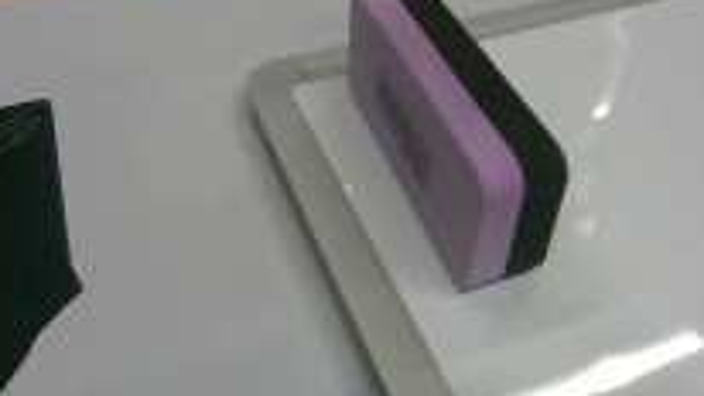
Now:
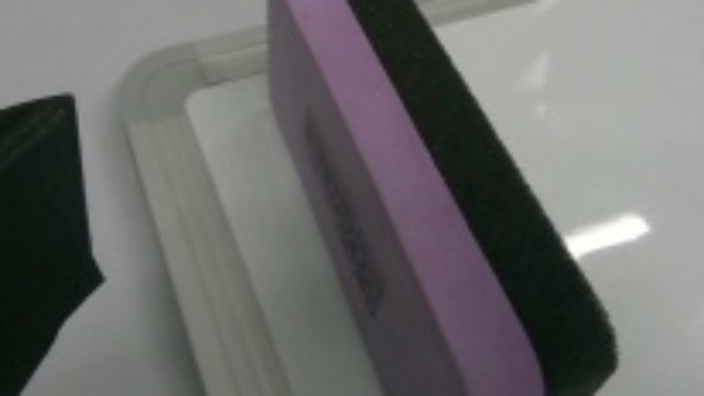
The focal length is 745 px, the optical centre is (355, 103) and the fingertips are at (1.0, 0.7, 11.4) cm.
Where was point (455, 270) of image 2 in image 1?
[472, 125]
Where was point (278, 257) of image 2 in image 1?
[358, 171]
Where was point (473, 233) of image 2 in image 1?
[484, 111]
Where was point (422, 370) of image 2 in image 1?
[454, 195]
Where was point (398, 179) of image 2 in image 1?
[439, 88]
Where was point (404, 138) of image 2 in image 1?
[443, 71]
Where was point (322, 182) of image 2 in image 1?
[389, 116]
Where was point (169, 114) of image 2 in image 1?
[281, 97]
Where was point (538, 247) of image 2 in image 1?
[524, 119]
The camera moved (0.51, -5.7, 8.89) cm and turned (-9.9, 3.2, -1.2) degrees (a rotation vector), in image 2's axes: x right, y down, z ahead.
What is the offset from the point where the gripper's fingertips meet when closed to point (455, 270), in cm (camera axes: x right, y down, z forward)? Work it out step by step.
Match in image 1: (472, 125)
Lens distortion: small
With the camera's turn undone = (472, 125) rotated by (9.9, -3.2, 1.2) degrees = (431, -2)
Shift in y = -2 - 270 = -272 px
Pixels from centre = -2 - 103 = -105 px
Depth = (focal length * move down - pixels from centre * move ahead) / shift = (745 * (-5.7) - (-105) * 8.89) / (-272) = (-4246.5 - (-933.45)) / (-272) = -3313.05 / (-272) = 12.2 cm
Right of the camera = (x - centre x) * depth / focal length = (455 - 355) * 12.2 / 745 = 1.6 cm
Down from the camera = (y - centre y) * depth / focal length = (270 - 103) * 12.2 / 745 = 2.7 cm
Offset = (right, down, depth) - fingertips = (1.6, 2.7, 12.2) - (1.0, 0.7, 11.4) = (0.6, 2.0, 0.8) cm
Between the fingers? no
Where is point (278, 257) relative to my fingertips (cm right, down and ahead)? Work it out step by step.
Match in image 1: (358, 171)
Lens distortion: small
With the camera's turn undone = (358, 171) rotated by (9.9, -3.2, 1.2) degrees = (316, 42)
Shift in y = 42 - 257 = -215 px
Pixels from centre = 42 - 103 = -61 px
Depth = (focal length * move down - pixels from centre * move ahead) / shift = (745 * (-5.7) - (-61) * 8.89) / (-215) = (-4246.5 - (-542.29)) / (-215) = -3704.21 / (-215) = 17.2 cm
Right of the camera = (x - centre x) * depth / focal length = (278 - 355) * 17.2 / 745 = -1.8 cm
Down from the camera = (y - centre y) * depth / focal length = (257 - 103) * 17.2 / 745 = 3.6 cm
Offset = (right, down, depth) - fingertips = (-1.8, 3.6, 17.2) - (1.0, 0.7, 11.4) = (-2.8, 2.9, 5.8) cm
Between the fingers? no
